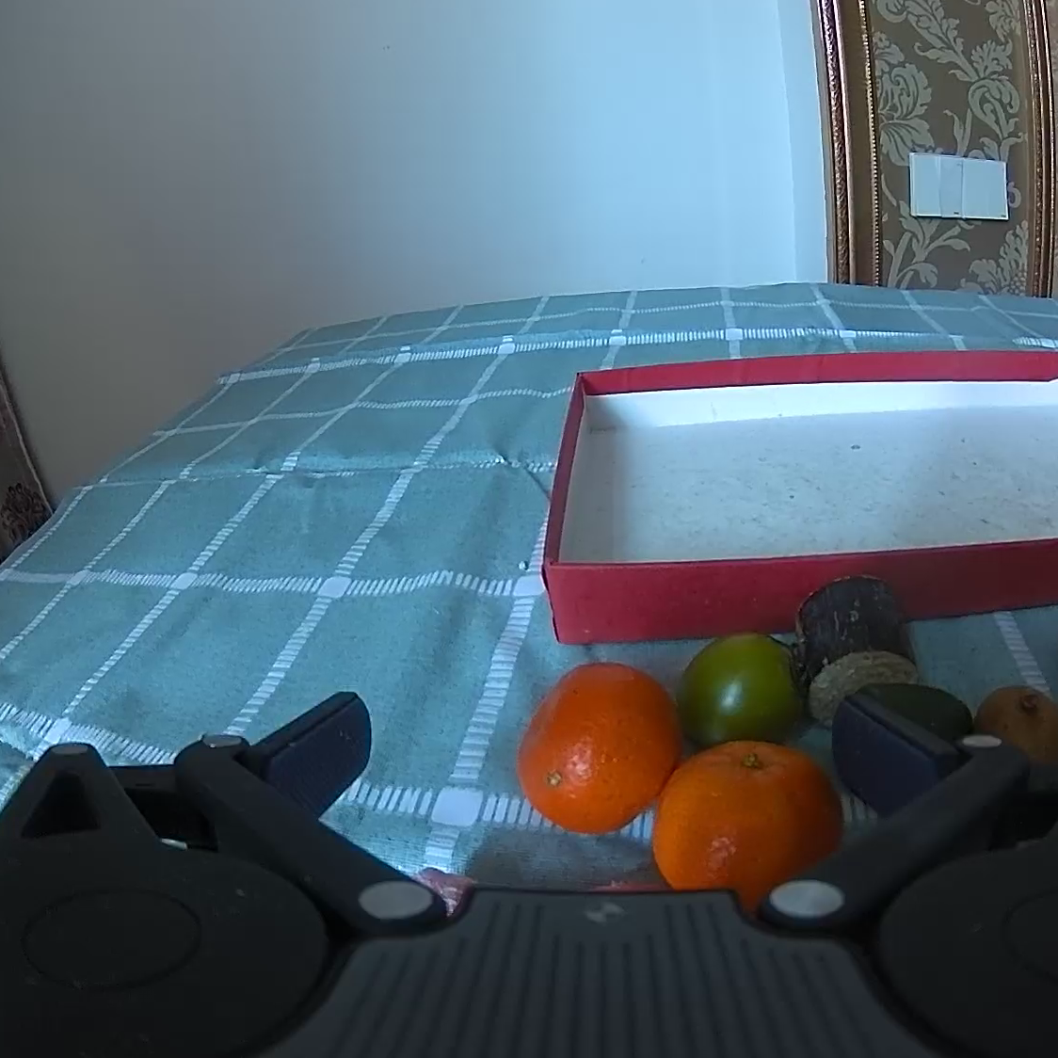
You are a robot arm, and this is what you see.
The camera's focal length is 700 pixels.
- Would the centre of the photo get closer to the shallow red box at [713, 490] if the shallow red box at [713, 490] were nudged slightly leftward?
= yes
- Which way, right or left, is the wrong direction to pan the camera to centre the shallow red box at [713, 490]?
= left
- If the green tomato at [739, 690] were nudged toward the picture's centre line, which way would it travel, right or left?
= left
